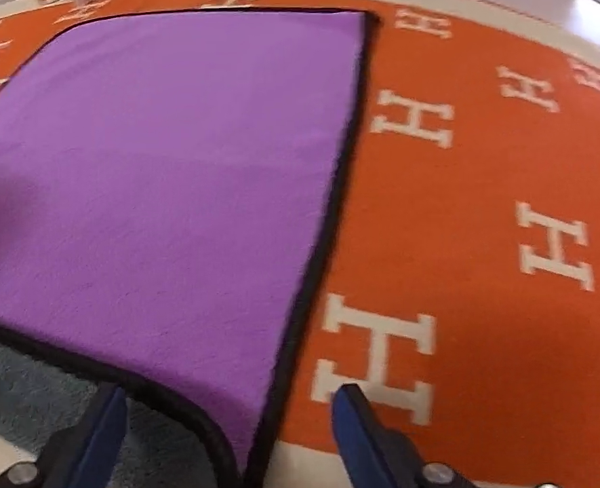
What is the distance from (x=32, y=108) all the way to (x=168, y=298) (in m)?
0.203

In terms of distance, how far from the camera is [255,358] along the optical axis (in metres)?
0.150

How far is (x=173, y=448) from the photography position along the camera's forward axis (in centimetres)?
11.3

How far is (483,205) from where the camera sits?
20.0 centimetres

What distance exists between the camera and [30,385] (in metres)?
0.120

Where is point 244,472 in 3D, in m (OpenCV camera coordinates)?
(-0.017, 0.077, 0.125)

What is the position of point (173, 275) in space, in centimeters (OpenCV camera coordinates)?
(-5.3, 1.3, 16.9)

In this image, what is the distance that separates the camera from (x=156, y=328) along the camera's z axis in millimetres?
155

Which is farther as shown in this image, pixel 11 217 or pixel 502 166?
pixel 502 166

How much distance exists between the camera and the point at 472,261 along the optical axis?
7.14 inches

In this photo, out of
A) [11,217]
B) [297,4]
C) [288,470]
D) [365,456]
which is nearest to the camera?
[365,456]

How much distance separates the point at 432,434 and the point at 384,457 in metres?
0.068

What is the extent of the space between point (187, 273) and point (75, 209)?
7.6 cm

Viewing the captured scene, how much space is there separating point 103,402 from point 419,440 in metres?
0.110

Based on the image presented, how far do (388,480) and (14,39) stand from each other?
50.5 centimetres

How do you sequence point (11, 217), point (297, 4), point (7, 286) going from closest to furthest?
point (7, 286) < point (11, 217) < point (297, 4)

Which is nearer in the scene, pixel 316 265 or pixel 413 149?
pixel 316 265

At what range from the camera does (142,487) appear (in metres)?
0.109

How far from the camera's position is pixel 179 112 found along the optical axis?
0.231 metres

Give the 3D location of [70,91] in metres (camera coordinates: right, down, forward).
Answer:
(-0.160, -0.115, 0.253)

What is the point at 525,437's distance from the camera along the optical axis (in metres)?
0.136

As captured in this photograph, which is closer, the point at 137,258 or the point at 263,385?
the point at 263,385

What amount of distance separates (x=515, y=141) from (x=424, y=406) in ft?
0.580
